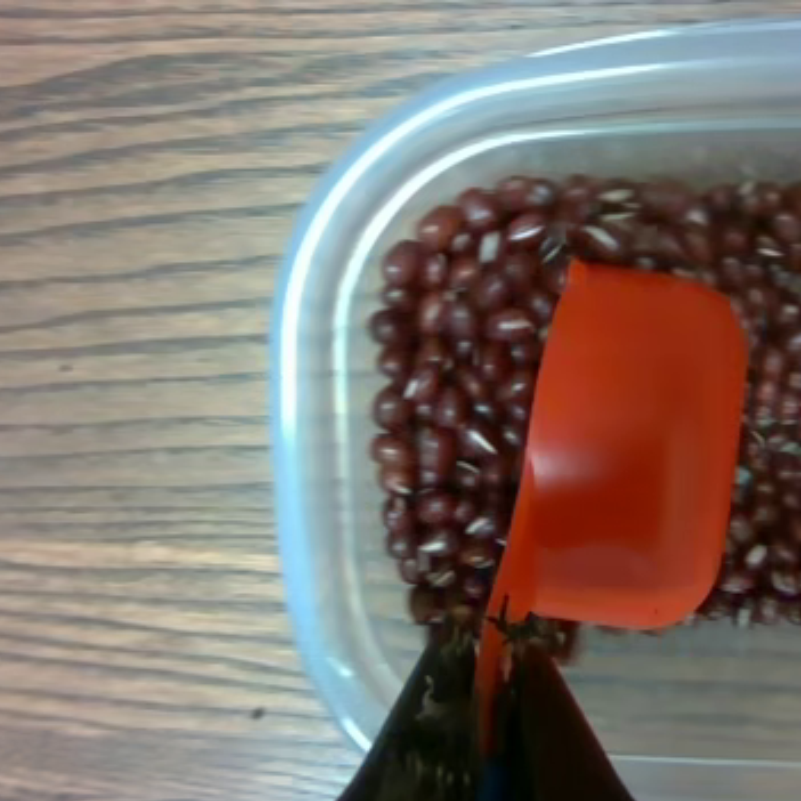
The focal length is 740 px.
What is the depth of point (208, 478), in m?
0.18
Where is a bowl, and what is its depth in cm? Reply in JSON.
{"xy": [756, 719], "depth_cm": 18.5}
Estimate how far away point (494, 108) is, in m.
0.16
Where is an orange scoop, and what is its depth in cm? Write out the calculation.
Position in the image: (619, 521)
Endpoints: (596, 622), (670, 276)
Size in pixels = √((670 − 596)² + (622 − 276)²) = 354 px
True size ≈ 5.7 cm
Distance from the camera = focal length × true size ÷ size in pixels = 740 × 5.7 ÷ 354 = 11.9 cm
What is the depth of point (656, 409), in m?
0.11
